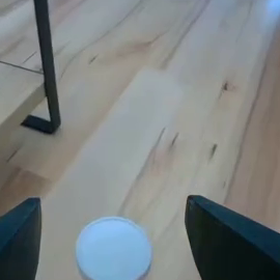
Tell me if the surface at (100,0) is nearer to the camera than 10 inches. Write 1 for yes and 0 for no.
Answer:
0
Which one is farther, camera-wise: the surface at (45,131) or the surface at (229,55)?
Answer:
The surface at (229,55)
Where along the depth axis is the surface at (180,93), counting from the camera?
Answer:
11.2 inches
